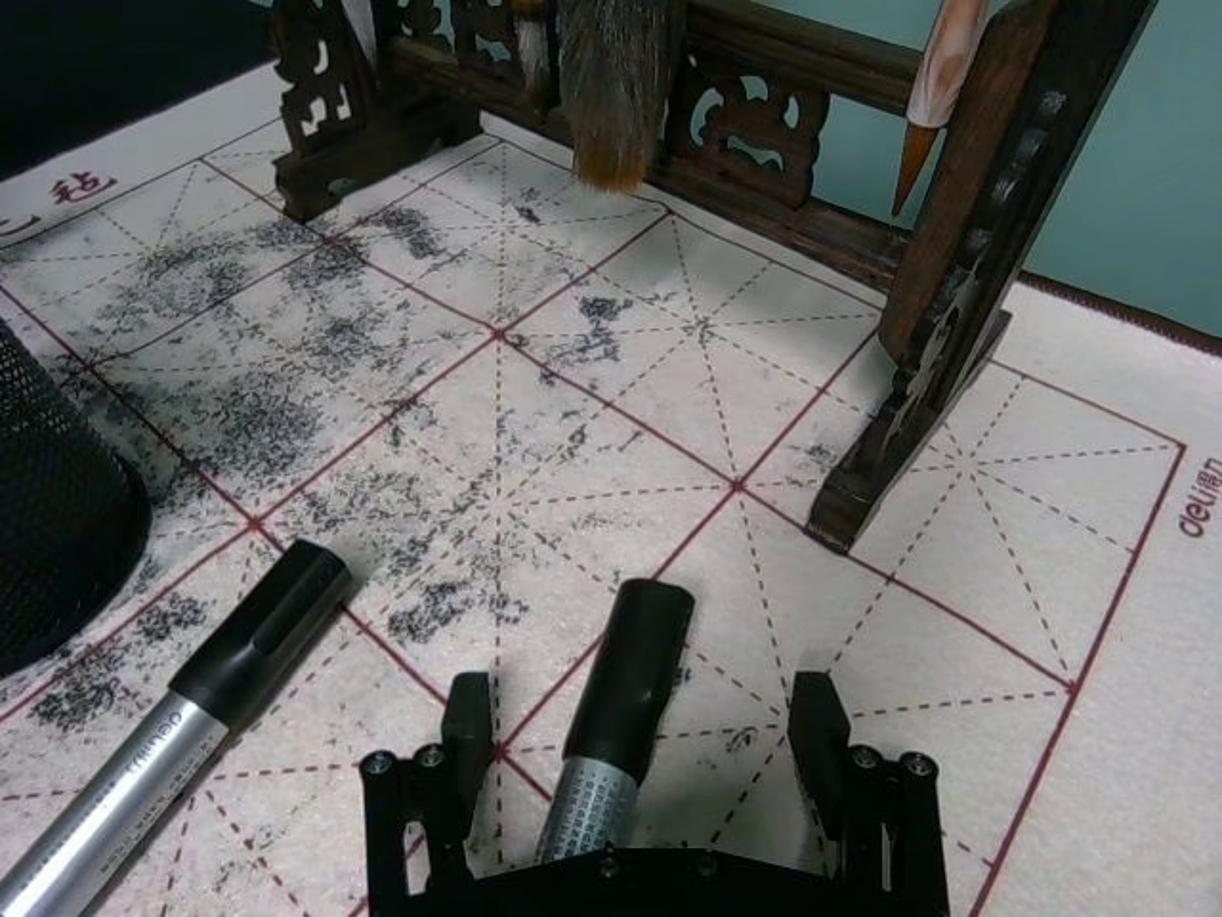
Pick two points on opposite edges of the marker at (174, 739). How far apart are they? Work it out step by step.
Real size ~ 1.6 cm
Edges: (147, 717), (204, 765)
Size in the image = sqrt((204 - 147)**2 + (765 - 717)**2) = 75 px
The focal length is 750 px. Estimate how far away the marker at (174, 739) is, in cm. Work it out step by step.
Depth = focal length * real size / size in the image = 750 * 1.6 / 75 = 16.0 cm
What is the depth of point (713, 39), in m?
0.19
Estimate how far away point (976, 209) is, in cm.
16.1
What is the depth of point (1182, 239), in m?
0.25
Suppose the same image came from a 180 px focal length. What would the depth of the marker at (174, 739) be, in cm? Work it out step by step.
Depth = focal length * real size / size in the image = 180 * 1.6 / 75 = 3.8 cm
